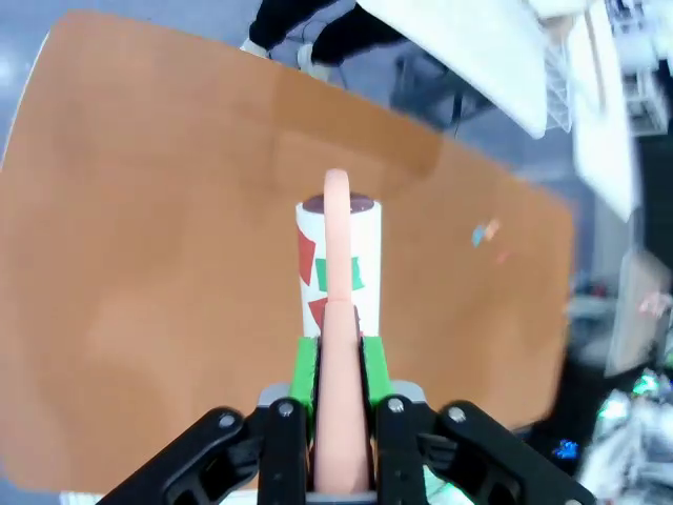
range to the spot at (18, 380): 303 mm
the spot at (460, 115) vs the spot at (55, 359) nearer camera: The spot at (55, 359)
depth at the spot at (435, 307): 618 mm
the spot at (570, 177) observed depth: 2402 mm
